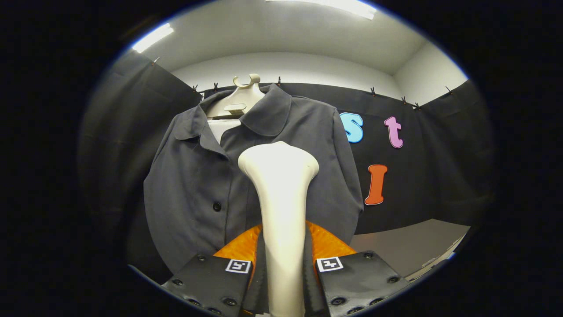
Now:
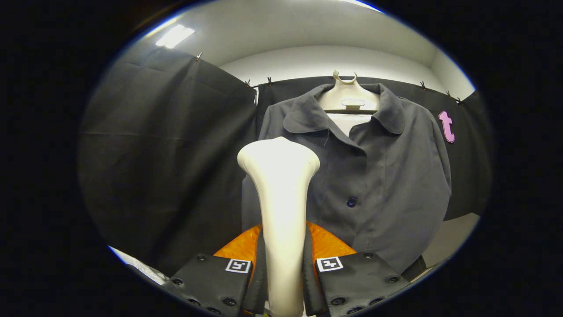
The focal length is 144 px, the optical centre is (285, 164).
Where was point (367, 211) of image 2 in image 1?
[232, 217]
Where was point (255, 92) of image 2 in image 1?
[201, 97]
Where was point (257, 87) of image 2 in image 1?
[203, 92]
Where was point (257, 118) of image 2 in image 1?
hidden
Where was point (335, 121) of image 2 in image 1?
[212, 127]
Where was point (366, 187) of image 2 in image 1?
[230, 193]
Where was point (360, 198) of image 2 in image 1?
[224, 204]
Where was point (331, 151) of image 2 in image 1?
[203, 156]
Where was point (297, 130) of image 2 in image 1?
[181, 137]
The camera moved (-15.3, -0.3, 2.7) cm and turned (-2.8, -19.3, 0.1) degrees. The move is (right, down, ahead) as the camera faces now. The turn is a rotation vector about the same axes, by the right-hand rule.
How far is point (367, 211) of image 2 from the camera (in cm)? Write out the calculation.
Same point in image 1: (232, 217)
Lens distortion: too large to triangulate
Depth ≈ 20.5 cm
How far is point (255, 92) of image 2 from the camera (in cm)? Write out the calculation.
Same point in image 1: (201, 97)
Lens distortion: too large to triangulate
Depth ≈ 136.6 cm
